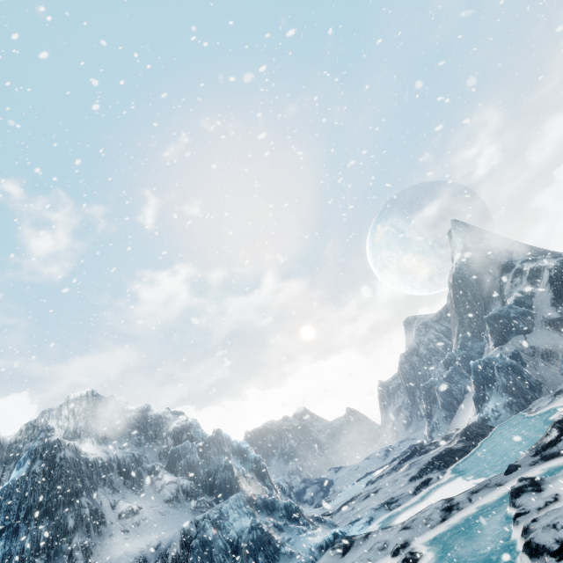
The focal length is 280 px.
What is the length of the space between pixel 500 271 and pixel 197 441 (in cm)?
5614

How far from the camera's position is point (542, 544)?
654 centimetres

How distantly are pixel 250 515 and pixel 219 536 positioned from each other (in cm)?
238

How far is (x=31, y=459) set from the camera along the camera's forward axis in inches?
1069

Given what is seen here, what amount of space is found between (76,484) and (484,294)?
65.1 meters

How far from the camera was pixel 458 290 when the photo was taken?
190ft

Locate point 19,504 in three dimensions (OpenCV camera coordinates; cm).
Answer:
(-2230, 1900, 2398)

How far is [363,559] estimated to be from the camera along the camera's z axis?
12.2 meters

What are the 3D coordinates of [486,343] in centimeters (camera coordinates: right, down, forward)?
(3465, 1051, 4769)

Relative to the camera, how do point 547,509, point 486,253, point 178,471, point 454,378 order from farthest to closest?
point 486,253, point 454,378, point 178,471, point 547,509

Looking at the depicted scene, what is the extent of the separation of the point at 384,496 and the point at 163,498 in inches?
897

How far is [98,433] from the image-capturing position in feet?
126

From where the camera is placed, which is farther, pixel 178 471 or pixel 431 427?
pixel 431 427

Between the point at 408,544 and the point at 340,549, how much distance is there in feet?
13.8

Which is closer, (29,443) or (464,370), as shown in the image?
(29,443)

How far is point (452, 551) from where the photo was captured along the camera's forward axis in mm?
9758

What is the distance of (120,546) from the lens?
22.6 meters

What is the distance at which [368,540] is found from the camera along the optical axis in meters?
13.7

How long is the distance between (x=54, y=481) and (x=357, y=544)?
2795cm

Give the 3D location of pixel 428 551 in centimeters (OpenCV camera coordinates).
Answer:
(541, 991, 1034)

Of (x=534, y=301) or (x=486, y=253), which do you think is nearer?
(x=534, y=301)

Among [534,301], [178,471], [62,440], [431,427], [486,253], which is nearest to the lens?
[62,440]

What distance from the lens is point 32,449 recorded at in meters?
27.9
